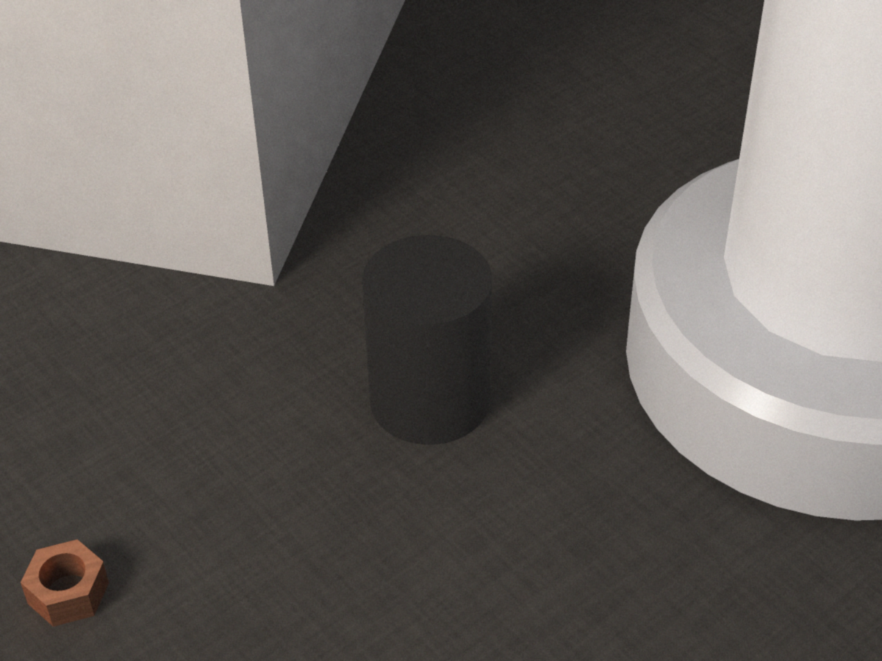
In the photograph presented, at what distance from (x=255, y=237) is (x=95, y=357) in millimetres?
52

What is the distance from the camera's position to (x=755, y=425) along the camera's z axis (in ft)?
1.166

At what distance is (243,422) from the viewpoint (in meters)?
0.395

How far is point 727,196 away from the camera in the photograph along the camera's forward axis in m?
0.401

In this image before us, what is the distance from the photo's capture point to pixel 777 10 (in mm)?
322

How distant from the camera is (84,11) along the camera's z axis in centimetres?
37.8

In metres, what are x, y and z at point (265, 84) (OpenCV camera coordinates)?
(-0.044, -0.062, 0.394)

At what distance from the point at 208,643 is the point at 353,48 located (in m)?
0.199

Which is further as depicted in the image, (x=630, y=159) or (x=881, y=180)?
(x=630, y=159)

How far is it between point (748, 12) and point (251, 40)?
207mm

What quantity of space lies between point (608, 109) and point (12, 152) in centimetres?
17.9

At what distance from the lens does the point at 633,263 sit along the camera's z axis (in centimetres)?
43.5

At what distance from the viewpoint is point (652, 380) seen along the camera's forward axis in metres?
0.381

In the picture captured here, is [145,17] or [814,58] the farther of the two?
[145,17]

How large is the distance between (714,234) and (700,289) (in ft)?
0.067

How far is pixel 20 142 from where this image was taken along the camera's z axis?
1.361ft

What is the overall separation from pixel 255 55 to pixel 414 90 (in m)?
0.115

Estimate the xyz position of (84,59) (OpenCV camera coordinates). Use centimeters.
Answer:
(-8.8, -6.7, 38.9)

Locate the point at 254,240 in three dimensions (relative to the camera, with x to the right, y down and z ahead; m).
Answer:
(-0.050, -0.024, 0.420)

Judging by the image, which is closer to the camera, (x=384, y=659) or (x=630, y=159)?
(x=384, y=659)

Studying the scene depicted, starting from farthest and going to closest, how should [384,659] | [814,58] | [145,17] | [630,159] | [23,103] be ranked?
[630,159], [23,103], [145,17], [384,659], [814,58]

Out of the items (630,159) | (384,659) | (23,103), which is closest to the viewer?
(384,659)

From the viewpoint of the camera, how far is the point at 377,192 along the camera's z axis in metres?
0.458
